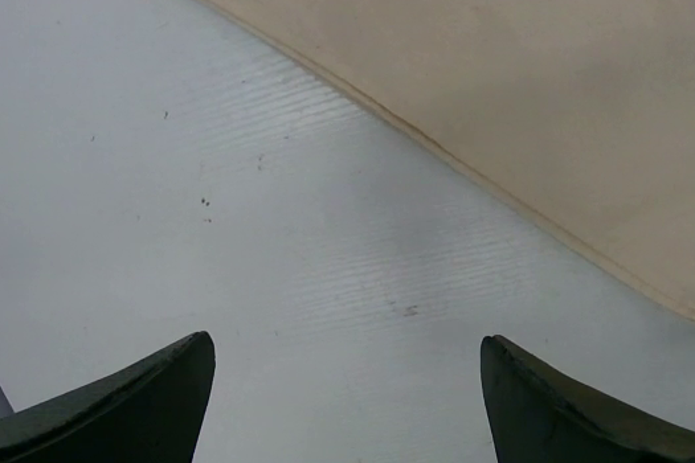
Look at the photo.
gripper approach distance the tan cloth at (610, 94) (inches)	6.3
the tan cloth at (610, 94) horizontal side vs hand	right
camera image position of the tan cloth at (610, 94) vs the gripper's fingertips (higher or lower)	higher
